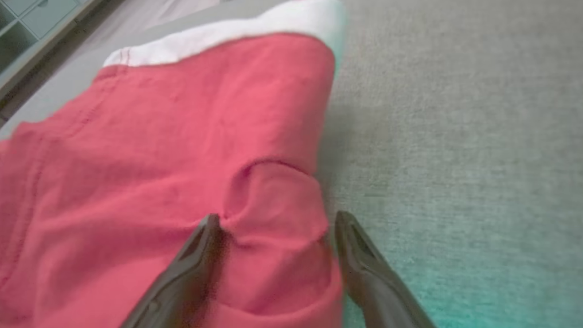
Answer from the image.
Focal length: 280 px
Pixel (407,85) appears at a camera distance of 0.132 m.
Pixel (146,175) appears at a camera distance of 0.108 m.
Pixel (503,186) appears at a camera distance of 0.092 m.
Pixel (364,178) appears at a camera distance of 0.110 m.
